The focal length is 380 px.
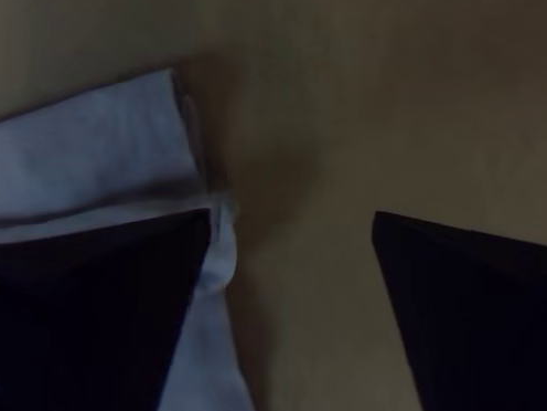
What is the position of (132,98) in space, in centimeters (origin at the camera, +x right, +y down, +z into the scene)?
(-6.7, -4.8, 16.6)

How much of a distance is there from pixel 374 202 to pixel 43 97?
18.7 cm

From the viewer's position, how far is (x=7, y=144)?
16.6cm

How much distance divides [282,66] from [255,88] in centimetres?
1.8

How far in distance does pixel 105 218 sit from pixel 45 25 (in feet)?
0.419

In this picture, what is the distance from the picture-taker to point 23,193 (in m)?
0.172

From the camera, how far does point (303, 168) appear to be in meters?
0.179

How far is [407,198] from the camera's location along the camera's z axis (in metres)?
0.178

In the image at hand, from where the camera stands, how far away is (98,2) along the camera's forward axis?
0.182m

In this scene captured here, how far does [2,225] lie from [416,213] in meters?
0.220

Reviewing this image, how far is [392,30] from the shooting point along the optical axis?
0.180 m

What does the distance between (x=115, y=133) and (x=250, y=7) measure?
9.7cm

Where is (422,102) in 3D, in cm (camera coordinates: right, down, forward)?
(7.7, -5.1, 17.9)

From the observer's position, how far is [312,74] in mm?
180

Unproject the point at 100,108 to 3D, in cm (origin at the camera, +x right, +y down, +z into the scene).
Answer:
(-8.6, -4.4, 16.9)

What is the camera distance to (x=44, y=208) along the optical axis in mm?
172

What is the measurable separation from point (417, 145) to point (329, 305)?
90 mm

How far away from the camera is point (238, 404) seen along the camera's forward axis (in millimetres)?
172
